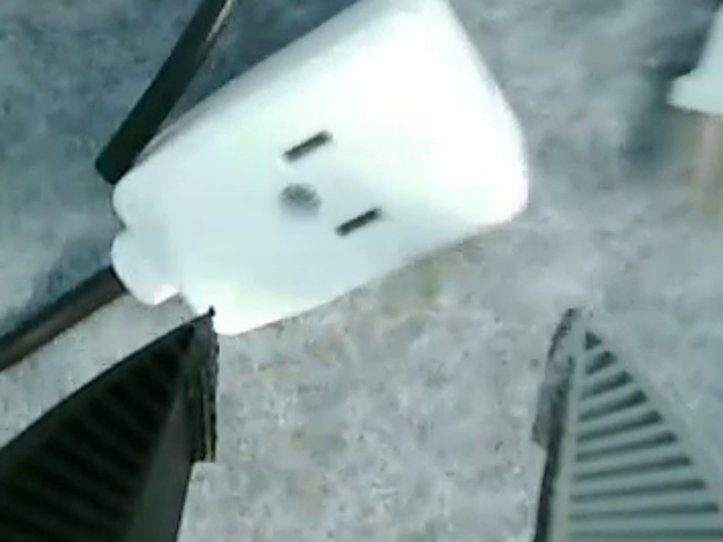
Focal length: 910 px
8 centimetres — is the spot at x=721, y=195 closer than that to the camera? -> No.
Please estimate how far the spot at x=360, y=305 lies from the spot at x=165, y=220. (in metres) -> 0.048
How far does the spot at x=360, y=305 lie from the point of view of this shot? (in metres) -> 0.172
